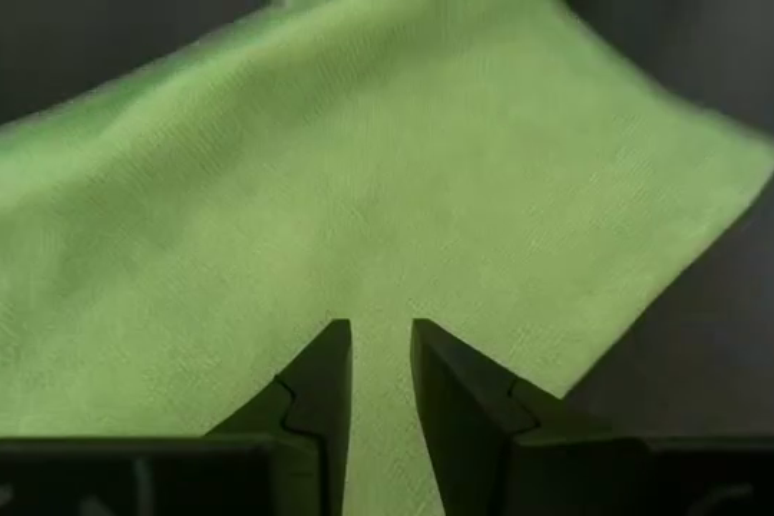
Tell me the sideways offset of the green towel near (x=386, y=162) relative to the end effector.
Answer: right: 0.6 cm
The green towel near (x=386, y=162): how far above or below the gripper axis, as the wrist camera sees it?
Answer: up: 3.2 cm
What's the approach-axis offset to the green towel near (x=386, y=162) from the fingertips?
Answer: 7.0 cm
